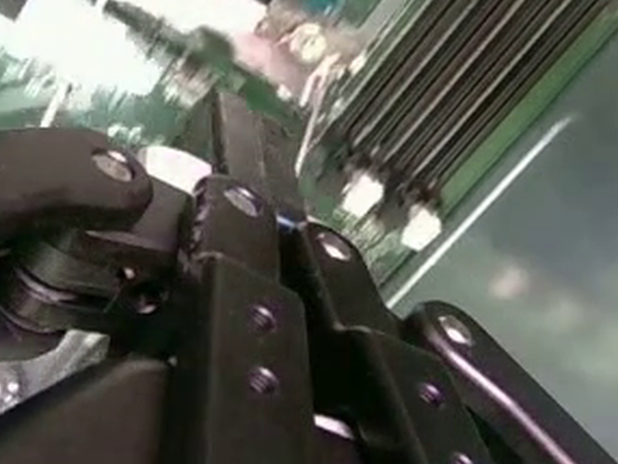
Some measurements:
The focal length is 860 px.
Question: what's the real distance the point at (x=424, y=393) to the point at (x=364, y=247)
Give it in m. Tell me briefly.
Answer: From the point at (x=424, y=393) to the point at (x=364, y=247) it is 0.169 m.

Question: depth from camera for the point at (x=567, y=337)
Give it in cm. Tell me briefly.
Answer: From the lens, the point at (x=567, y=337) is about 20.7 cm away.

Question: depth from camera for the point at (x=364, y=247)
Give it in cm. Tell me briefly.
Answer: From the lens, the point at (x=364, y=247) is about 26.7 cm away.

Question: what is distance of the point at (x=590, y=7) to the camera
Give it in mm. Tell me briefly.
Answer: The point at (x=590, y=7) lies at roughly 231 mm from the camera.

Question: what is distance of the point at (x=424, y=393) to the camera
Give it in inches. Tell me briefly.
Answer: The point at (x=424, y=393) has a depth from the camera of 3.9 in.

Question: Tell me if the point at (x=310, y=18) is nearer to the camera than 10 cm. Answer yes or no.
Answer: no

